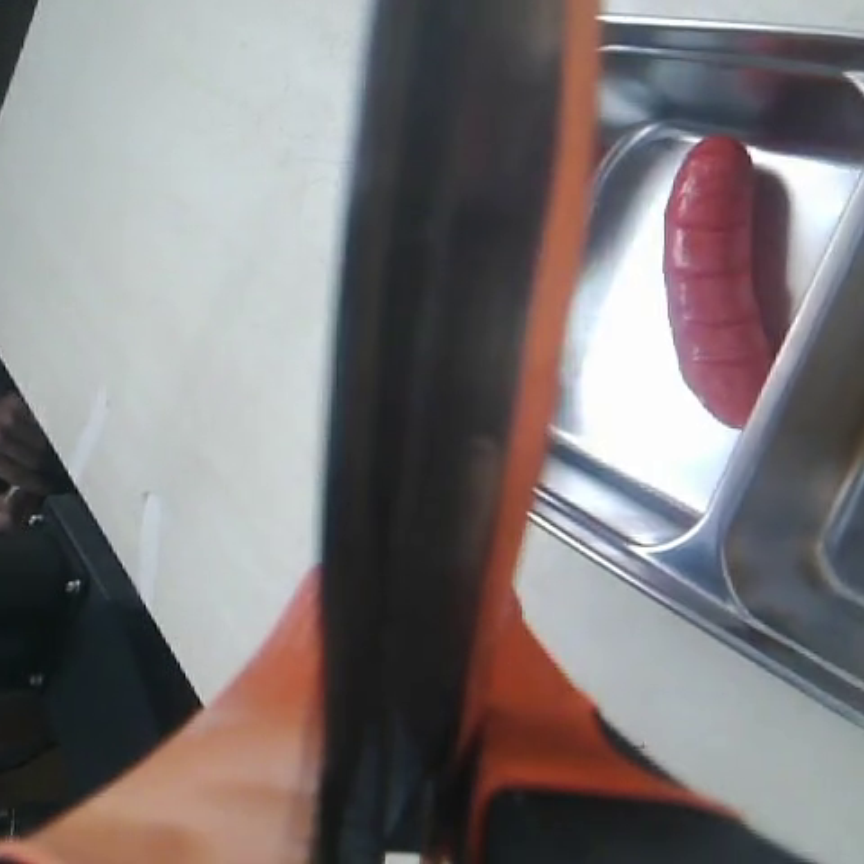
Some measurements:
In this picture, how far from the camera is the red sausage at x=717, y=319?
About 27.5 centimetres

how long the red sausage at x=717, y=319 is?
About 9.2 centimetres

